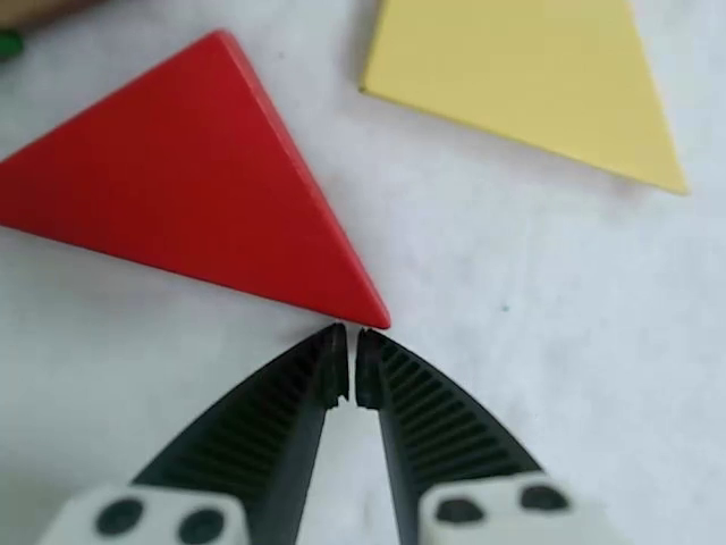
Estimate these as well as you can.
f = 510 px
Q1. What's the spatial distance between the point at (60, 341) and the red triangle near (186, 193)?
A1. 55 mm

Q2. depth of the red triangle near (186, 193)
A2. 101 mm

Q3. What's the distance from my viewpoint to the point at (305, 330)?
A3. 126 mm

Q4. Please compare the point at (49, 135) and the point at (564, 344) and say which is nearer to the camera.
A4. The point at (49, 135)

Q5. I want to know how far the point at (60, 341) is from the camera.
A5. 125 mm

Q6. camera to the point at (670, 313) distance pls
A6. 127 mm

